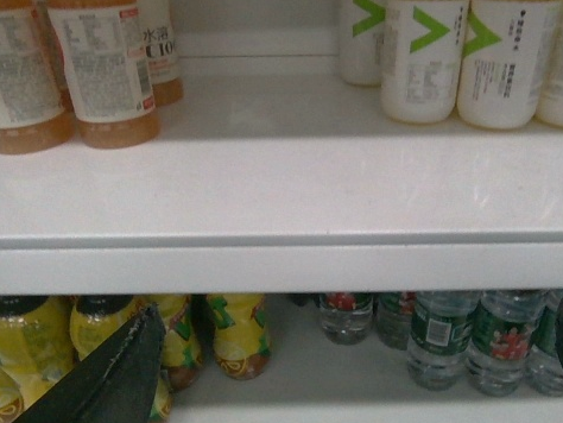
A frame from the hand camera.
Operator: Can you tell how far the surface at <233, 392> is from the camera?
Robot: About 54 cm from the camera.
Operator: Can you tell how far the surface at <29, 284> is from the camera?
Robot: About 30 cm from the camera.
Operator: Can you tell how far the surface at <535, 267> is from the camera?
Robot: About 27 cm from the camera.
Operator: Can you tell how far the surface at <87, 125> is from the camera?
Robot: About 39 cm from the camera.
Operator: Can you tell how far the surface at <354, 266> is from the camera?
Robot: About 28 cm from the camera.
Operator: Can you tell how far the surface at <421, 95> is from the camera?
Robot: About 39 cm from the camera.
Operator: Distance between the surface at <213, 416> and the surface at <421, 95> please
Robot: They're about 39 cm apart.
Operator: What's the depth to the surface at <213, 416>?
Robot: It's about 52 cm away.
